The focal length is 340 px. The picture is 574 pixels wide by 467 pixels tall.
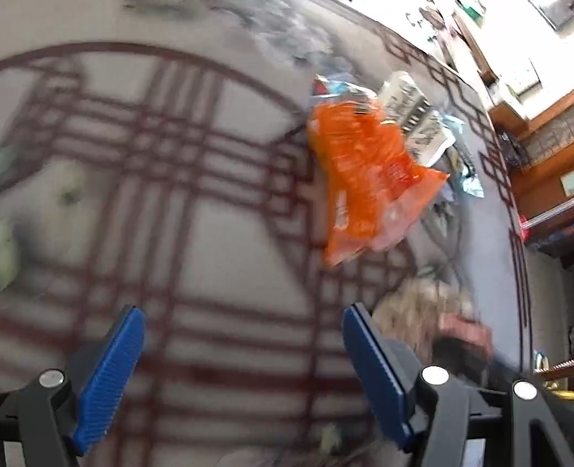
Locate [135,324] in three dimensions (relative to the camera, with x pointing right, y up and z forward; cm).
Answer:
(-5.1, -3.1, 10.3)

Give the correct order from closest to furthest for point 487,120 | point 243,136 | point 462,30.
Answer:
point 243,136 < point 487,120 < point 462,30

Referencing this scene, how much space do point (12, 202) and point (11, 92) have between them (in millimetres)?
84

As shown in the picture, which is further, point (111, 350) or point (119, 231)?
point (119, 231)

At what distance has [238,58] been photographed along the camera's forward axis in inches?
9.92

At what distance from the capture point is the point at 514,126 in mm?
2126

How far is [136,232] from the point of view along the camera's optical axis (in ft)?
0.558

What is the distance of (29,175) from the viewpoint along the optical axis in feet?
0.486

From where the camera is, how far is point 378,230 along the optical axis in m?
0.228

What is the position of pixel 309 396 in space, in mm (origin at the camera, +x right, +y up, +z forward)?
(16, -97, 186)

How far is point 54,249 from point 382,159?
205 mm

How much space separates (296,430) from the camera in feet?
0.573

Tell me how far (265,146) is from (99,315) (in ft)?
0.504

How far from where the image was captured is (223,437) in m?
0.155

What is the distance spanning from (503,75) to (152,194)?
3085 millimetres

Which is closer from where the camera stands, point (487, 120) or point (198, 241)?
point (198, 241)

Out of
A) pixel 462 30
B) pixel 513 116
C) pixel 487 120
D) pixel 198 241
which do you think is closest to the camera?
pixel 198 241

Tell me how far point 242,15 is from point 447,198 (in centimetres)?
27.3

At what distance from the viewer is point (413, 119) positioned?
0.283 m

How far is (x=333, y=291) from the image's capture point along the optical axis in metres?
0.217

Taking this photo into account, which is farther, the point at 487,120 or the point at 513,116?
the point at 513,116

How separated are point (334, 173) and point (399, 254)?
9.1 centimetres

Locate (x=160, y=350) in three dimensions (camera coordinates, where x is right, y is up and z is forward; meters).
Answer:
(-0.063, -0.060, 0.156)
